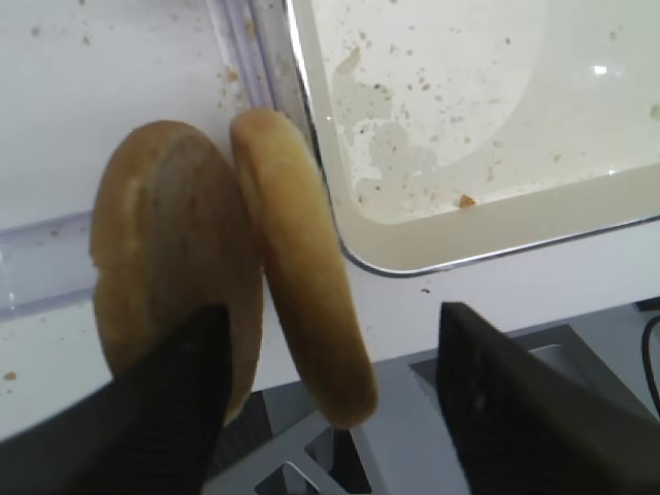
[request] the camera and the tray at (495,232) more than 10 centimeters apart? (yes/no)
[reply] yes
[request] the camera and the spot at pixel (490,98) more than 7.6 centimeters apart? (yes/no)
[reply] yes
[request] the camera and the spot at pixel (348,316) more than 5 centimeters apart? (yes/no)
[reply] yes
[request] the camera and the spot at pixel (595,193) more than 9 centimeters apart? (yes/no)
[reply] yes
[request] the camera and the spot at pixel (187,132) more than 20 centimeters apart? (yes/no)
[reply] no
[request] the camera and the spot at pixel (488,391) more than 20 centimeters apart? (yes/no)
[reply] no
